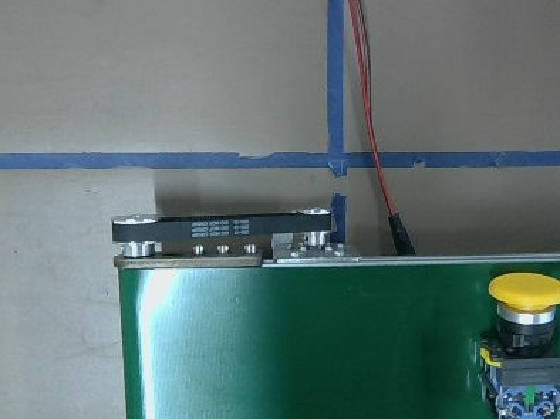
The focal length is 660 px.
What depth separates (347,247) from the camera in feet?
1.337

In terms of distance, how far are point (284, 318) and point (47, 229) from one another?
176 mm

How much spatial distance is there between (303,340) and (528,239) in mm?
174

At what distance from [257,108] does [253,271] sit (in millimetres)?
117

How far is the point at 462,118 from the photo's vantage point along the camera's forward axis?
1.384 feet

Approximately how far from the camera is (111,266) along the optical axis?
0.433 metres

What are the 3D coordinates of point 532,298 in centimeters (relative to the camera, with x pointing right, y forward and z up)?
(13.0, 33.4, -4.6)

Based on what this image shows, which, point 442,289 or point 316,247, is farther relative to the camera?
point 316,247

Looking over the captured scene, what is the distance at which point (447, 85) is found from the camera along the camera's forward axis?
420 mm

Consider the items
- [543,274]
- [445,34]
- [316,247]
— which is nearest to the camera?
[543,274]

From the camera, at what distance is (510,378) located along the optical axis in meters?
0.336

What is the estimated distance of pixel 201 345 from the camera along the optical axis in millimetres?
362

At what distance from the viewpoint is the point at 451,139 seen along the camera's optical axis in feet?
1.389

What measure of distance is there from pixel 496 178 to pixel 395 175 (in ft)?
0.217

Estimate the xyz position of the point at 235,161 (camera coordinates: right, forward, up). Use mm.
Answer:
(-29, 426, 31)

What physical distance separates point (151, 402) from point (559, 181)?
29.0 cm

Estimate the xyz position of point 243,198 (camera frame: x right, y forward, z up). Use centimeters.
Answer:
(-2.3, 42.8, 0.7)

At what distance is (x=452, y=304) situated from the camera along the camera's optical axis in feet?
1.175

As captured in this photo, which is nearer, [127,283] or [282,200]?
[127,283]

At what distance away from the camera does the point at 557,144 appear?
42.3 cm

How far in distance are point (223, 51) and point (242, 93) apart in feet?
0.091

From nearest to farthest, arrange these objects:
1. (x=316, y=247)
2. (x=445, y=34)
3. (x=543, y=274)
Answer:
(x=543, y=274) → (x=316, y=247) → (x=445, y=34)
